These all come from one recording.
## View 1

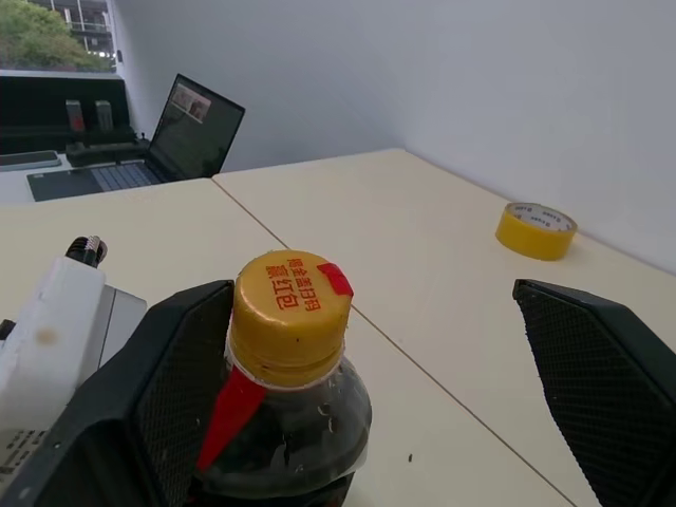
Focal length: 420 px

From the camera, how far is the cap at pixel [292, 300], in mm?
The cap at pixel [292, 300] sits 95 mm from the camera.
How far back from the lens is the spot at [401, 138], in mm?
Measured from the camera, the spot at [401, 138] is 798 mm away.
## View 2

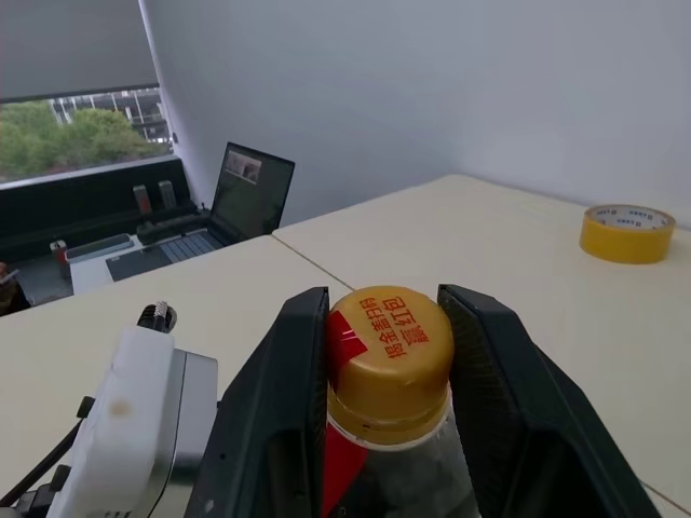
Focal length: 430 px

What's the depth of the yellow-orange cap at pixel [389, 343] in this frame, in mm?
The camera sees the yellow-orange cap at pixel [389, 343] at a depth of 80 mm.
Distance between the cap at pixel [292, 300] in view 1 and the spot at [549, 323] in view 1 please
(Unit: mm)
In the real scene, the cap at pixel [292, 300] in view 1 and the spot at [549, 323] in view 1 are separated by 57 mm, point to point.
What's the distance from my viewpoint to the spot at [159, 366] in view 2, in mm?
The camera sees the spot at [159, 366] in view 2 at a depth of 112 mm.
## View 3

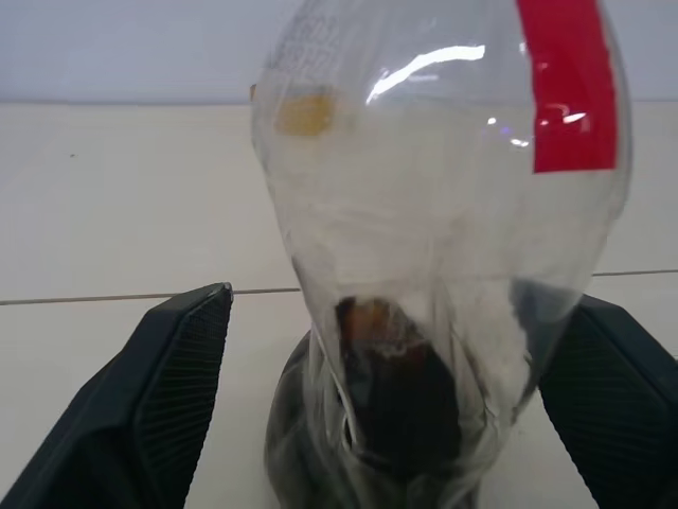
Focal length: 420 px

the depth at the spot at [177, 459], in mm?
The spot at [177, 459] sits 67 mm from the camera.
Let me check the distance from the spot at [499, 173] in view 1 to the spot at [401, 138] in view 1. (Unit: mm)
The distance from the spot at [499, 173] in view 1 to the spot at [401, 138] in view 1 is 213 mm.
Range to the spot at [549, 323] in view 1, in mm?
The depth of the spot at [549, 323] in view 1 is 89 mm.
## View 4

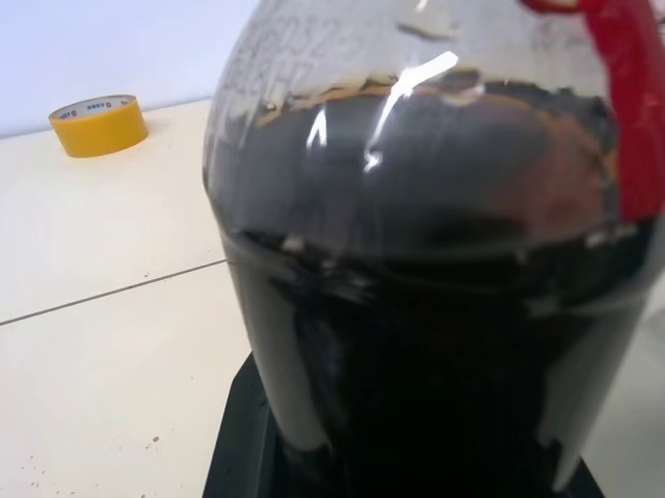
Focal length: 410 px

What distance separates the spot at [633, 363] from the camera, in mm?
The distance between the lens and the spot at [633, 363] is 151 mm.
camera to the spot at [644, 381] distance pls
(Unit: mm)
The spot at [644, 381] has a depth from the camera of 144 mm.
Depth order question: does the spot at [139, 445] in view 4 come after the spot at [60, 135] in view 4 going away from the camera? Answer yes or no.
no
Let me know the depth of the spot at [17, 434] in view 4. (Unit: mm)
The spot at [17, 434] in view 4 is at a depth of 147 mm.
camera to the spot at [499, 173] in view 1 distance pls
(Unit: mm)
The spot at [499, 173] in view 1 lies at roughly 659 mm from the camera.
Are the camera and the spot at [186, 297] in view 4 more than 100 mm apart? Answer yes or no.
yes
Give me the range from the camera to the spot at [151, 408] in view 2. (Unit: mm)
The distance between the lens and the spot at [151, 408] in view 2 is 102 mm.
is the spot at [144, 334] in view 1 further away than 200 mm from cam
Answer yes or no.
no
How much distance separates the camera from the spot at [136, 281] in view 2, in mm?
The distance from the camera to the spot at [136, 281] in view 2 is 533 mm.
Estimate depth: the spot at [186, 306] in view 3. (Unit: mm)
Relative to the camera, the spot at [186, 306] in view 3 sits at a depth of 78 mm.
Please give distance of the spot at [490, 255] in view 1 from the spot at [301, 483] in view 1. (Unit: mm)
The distance of the spot at [490, 255] in view 1 from the spot at [301, 483] in view 1 is about 441 mm.
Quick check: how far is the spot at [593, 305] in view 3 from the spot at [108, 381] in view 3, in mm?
The real-world distance between the spot at [593, 305] in view 3 and the spot at [108, 381] in view 3 is approximately 82 mm.
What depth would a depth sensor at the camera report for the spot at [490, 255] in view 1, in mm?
The depth at the spot at [490, 255] in view 1 is 496 mm.
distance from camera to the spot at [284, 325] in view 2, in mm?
From the lens, the spot at [284, 325] in view 2 is about 75 mm away.
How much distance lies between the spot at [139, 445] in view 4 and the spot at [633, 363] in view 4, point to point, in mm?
As the crow flies, the spot at [139, 445] in view 4 to the spot at [633, 363] in view 4 is 181 mm.
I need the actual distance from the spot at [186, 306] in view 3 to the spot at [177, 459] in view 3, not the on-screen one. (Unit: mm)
In the real scene, the spot at [186, 306] in view 3 and the spot at [177, 459] in view 3 are separated by 26 mm, point to point.
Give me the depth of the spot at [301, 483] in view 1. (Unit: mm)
The camera sees the spot at [301, 483] in view 1 at a depth of 105 mm.
